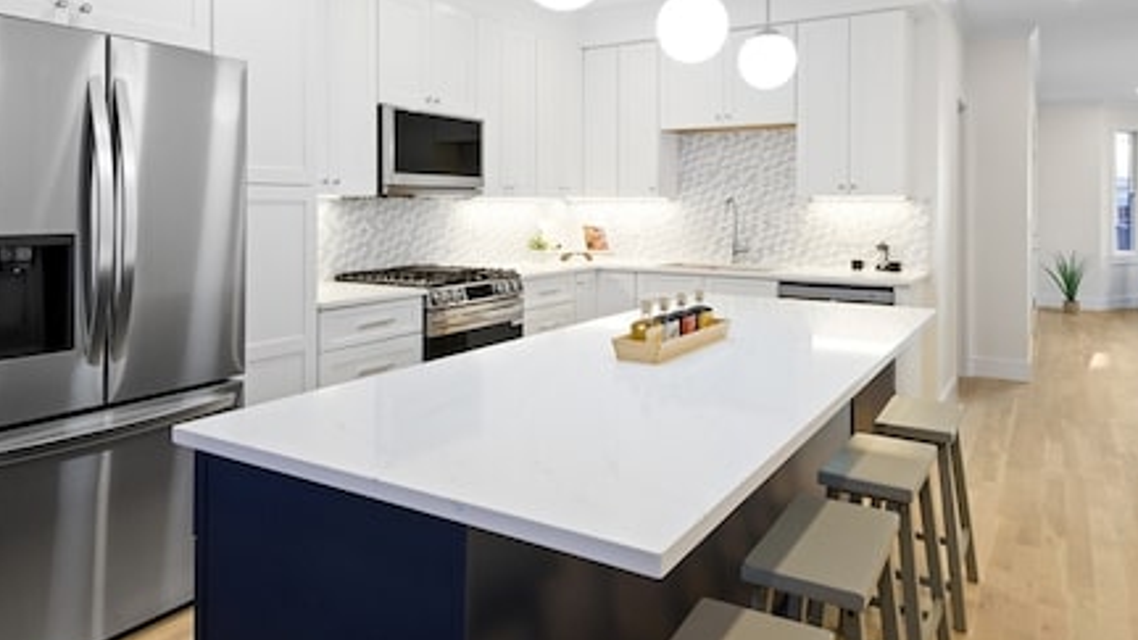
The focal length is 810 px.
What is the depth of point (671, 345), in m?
2.137
